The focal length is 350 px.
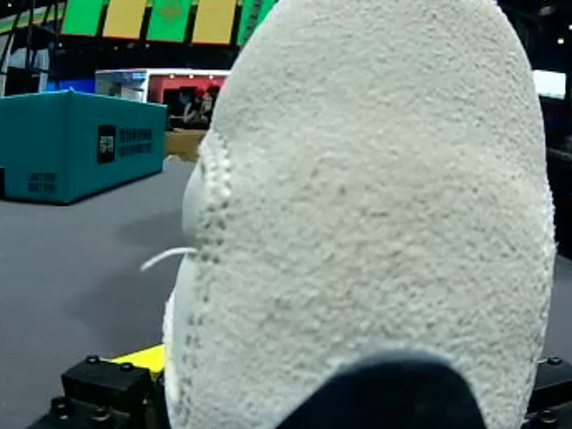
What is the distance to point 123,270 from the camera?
0.233 meters

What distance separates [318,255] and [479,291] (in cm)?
2.4

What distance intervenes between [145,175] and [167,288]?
483 mm

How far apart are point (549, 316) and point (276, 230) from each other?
0.777ft

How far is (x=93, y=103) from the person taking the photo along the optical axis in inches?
16.25

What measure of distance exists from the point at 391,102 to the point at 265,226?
27mm

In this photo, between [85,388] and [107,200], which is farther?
[107,200]

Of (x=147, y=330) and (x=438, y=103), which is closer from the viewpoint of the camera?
(x=438, y=103)

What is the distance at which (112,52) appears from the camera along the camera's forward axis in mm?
4485

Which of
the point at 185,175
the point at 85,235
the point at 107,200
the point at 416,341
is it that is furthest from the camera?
the point at 185,175

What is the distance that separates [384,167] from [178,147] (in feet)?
10.831

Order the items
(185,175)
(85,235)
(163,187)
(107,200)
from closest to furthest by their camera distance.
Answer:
(85,235)
(107,200)
(163,187)
(185,175)

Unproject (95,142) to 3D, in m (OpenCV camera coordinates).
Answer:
(-0.271, -0.100, 0.437)

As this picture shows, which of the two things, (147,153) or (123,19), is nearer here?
(147,153)

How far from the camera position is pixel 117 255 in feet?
0.843

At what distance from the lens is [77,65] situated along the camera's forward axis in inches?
174.19

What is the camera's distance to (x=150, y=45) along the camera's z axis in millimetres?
4553

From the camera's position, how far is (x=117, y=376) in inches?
2.70

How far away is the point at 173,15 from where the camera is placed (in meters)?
4.479

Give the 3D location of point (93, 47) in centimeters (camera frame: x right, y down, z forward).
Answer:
(-306.3, -252.8, 441.6)

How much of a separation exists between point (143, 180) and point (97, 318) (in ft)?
1.561

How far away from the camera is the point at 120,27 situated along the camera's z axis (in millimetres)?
4419

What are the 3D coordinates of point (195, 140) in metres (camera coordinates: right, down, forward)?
(-0.872, -0.694, 3.224)
